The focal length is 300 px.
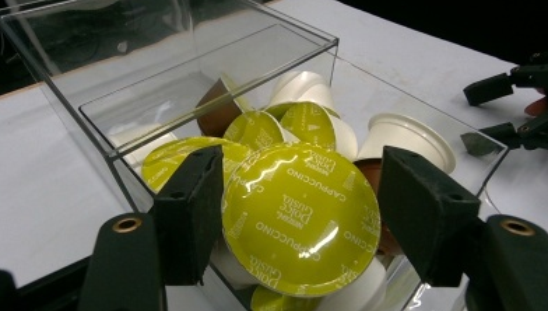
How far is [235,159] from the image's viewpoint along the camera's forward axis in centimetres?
14.6

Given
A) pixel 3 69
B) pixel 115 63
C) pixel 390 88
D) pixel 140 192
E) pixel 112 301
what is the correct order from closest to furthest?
pixel 112 301 < pixel 140 192 < pixel 390 88 < pixel 115 63 < pixel 3 69

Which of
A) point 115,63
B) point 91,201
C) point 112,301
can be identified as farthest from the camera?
point 115,63

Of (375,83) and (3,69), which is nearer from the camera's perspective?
(375,83)

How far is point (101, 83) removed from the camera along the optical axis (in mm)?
297

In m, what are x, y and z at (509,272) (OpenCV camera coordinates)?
(0.041, 0.020, 0.052)

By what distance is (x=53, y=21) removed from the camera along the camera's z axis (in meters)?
0.23

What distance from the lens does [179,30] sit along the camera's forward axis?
12.40 inches

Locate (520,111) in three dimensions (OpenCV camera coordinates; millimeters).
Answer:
(274, -49, 334)

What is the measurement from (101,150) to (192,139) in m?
0.04

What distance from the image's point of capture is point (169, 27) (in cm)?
30.5

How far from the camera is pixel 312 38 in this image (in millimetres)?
200

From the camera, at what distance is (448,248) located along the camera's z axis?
69 mm

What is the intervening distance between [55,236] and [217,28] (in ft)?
0.72

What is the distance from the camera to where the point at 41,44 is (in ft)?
0.77

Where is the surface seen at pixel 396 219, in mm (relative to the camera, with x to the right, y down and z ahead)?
(35, 18, 87)

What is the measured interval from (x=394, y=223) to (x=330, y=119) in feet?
0.27

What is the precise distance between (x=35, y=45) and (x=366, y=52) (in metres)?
0.37

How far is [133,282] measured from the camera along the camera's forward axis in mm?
50

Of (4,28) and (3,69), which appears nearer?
(4,28)

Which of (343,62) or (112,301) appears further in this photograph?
(343,62)

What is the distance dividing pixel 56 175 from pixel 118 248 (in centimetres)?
25.1

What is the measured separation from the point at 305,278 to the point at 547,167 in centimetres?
31.1
